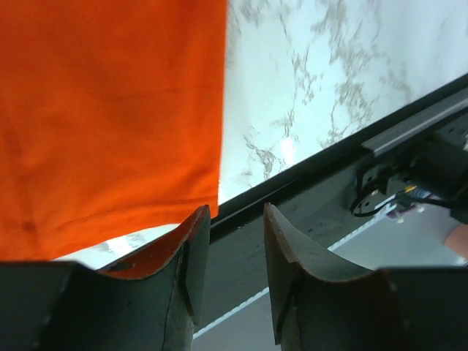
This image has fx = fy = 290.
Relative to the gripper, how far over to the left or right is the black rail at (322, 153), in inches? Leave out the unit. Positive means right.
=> +3.4
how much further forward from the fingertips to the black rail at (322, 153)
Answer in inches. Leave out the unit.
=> 4.8
